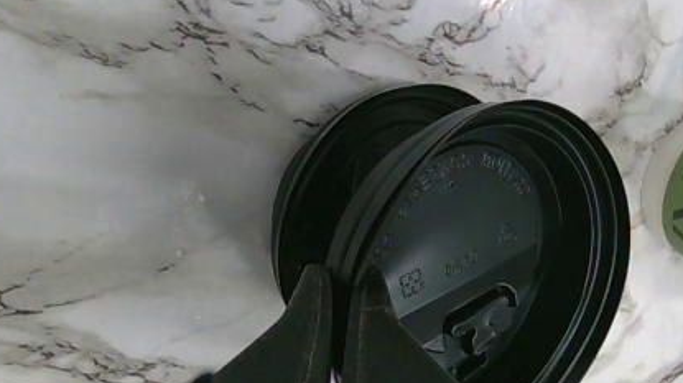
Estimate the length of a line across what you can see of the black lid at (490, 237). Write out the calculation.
True size ≈ 9.9 cm
Edge pixels: (309, 143), (617, 303)
Size in the image = √((617 − 309)² + (303 − 143)²) = 347 px
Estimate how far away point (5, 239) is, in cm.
17.2
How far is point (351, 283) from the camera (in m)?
0.130
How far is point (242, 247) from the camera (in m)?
0.204
